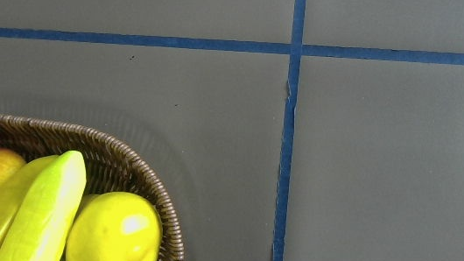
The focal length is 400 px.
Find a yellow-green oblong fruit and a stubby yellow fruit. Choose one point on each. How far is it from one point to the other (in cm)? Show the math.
Yellow-green oblong fruit: at (31, 248), depth ≈ 28.4 cm
Stubby yellow fruit: at (114, 241), depth ≈ 30.2 cm
Gap across the image ≈ 5.1 cm
Depth gap = 30.2 − 28.4 = 1.8 cm
Total distance = √(gap across the image² + depth gap²) = √(5.1² + 1.8²) = 5.4 cm
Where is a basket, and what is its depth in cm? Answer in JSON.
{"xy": [116, 167], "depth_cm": 37.0}
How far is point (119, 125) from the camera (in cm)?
38.9
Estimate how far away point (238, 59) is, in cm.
37.9
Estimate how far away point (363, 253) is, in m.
0.35
